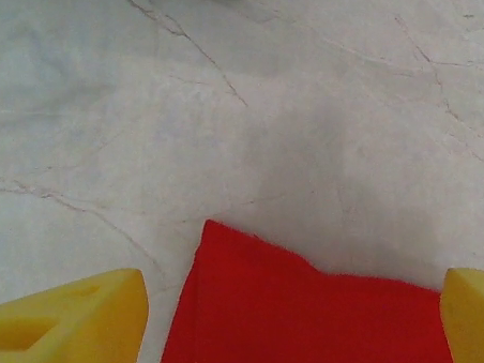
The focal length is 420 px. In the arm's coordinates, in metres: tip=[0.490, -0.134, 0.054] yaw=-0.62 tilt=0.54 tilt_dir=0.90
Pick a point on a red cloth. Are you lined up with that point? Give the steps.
Red cloth: at (261, 320)
Where the gripper would land: (290, 262)
Gap right in the image ≈ -0.008 m
Gap up in the image ≈ -0.016 m
Image right, in the arm's axes = (cos(yaw), sin(yaw)) = (cos(-0.62), sin(-0.62)) = (0.814, -0.581)
Image up, in the arm's axes = (-sin(yaw), cos(yaw)) = (0.581, 0.814)
Move = gap right × image right + gap up × image up = -0.008 × (0.814, -0.581) + (-0.016) × (0.581, 0.814) = (-0.016, -0.008) m
Target = tip + move = (0.490, -0.134) + (-0.016, -0.008) = (0.474, -0.142) m
Length of the move = √((-0.016)² + (-0.008)²) = 0.018 m
Lined up (within 0.02 m)? 0.018 < 0.02, so yes
